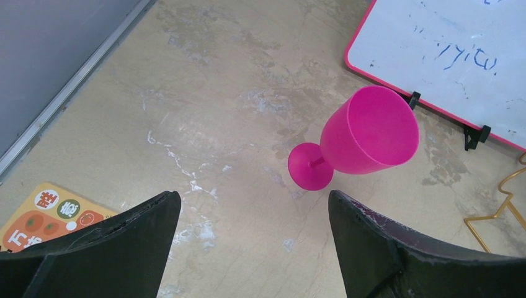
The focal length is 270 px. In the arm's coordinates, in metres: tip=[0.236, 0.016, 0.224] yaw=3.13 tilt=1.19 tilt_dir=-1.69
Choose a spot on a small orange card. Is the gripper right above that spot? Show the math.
Small orange card: at (53, 213)
Going straight down, the gripper lands at: (216, 226)
Gap right in the picture ~ -0.181 m
Gap up in the picture ~ 0.008 m
Picture right, in the arm's axes = (cos(yaw), sin(yaw)) = (cos(3.13), sin(3.13)) = (-1.000, 0.012)
Picture up, in the arm's axes = (-sin(yaw), cos(yaw)) = (-0.012, -1.000)
Move = gap right * picture right + gap up * picture up = -0.181 * (-1.000, 0.012) + 0.008 * (-0.012, -1.000) = (0.181, -0.010) m
New position = tip + move = (0.236, 0.016) + (0.181, -0.010) = (0.417, 0.006) m
Length of the move = sqrt(0.181**2 + (-0.010)**2) = 0.181 m
Lined up (within 0.02 m)? 0.181 >= 0.02, so no
